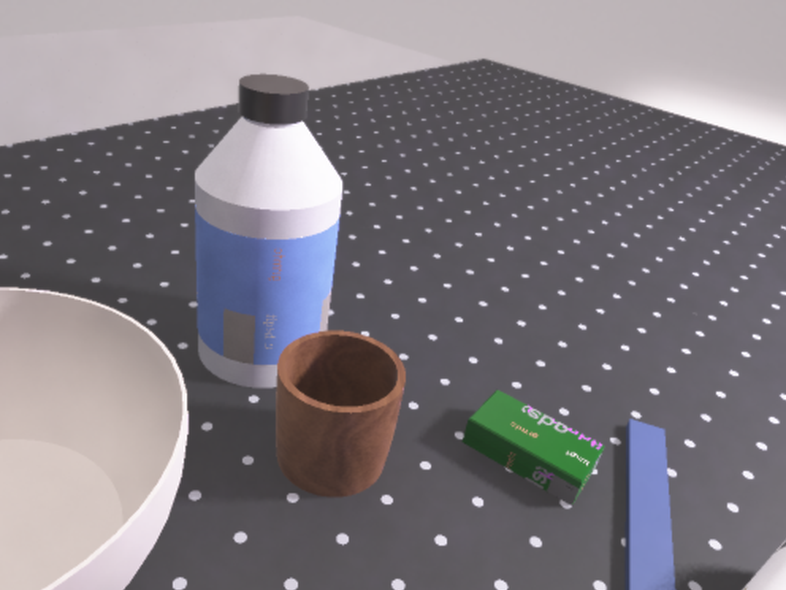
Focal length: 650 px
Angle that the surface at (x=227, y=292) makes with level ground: 90 degrees
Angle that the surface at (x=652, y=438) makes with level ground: 0 degrees
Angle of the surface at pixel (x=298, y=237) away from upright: 1 degree
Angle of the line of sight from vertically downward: 58 degrees
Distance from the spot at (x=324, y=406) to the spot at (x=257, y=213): 0.09 metres
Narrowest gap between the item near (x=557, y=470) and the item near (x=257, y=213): 0.09 metres
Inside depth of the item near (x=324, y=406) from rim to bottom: 0.05 metres
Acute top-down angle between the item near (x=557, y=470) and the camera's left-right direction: 34 degrees
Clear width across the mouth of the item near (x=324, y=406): 0.05 metres
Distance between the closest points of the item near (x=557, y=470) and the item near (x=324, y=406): 0.04 metres
